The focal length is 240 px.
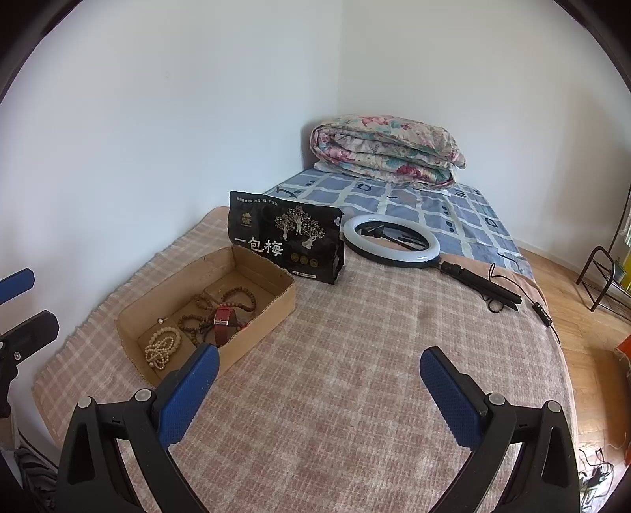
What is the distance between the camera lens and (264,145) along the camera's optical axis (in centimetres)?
81.5

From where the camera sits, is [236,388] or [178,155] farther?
[178,155]

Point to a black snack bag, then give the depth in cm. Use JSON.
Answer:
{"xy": [286, 241], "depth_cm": 45.1}

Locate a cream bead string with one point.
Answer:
[160, 347]

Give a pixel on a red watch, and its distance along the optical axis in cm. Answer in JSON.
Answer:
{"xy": [222, 324], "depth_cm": 30.0}

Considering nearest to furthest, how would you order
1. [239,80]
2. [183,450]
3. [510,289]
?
[183,450], [510,289], [239,80]

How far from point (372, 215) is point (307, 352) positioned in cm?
48.1

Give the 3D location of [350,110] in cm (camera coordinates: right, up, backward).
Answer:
(21.9, 107.2, -132.4)

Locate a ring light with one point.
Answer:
[391,241]

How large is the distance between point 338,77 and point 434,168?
0.923m

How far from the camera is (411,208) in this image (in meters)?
0.845

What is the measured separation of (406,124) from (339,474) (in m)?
1.205

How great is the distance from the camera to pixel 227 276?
449 millimetres

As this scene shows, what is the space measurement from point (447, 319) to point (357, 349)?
7.32 inches

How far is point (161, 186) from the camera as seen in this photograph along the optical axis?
473mm

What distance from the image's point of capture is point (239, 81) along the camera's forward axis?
1.826 ft

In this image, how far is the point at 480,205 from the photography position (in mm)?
1012

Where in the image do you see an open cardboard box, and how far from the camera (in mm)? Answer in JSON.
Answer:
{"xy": [272, 312], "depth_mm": 335}

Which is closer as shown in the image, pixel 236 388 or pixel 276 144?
pixel 236 388

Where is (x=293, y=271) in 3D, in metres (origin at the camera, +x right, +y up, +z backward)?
(-0.046, 0.004, -0.467)

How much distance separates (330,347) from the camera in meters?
0.345

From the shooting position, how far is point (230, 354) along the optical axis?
11.28 inches
